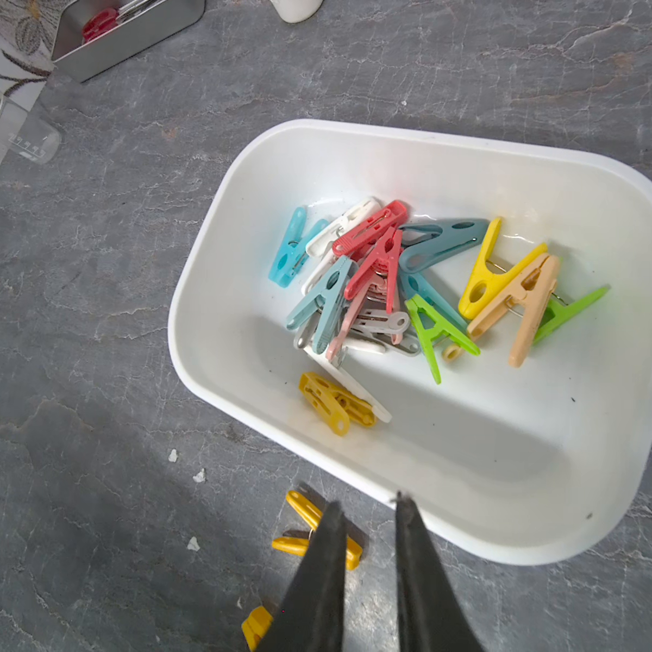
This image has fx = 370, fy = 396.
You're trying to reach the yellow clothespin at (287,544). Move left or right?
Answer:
Left
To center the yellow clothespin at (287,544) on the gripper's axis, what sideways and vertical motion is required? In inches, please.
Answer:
1.8 inches left, 5.1 inches down
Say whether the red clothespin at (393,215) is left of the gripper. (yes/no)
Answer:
No
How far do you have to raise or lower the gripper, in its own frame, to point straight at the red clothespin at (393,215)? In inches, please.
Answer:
1.3 inches up
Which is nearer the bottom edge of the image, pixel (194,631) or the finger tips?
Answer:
Pixel (194,631)
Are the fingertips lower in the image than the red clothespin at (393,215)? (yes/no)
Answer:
Yes
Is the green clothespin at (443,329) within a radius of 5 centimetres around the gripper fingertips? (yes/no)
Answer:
No
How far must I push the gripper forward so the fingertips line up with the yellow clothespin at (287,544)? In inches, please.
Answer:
Around 3.1 inches
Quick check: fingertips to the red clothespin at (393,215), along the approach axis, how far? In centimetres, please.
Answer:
Around 18.4 centimetres
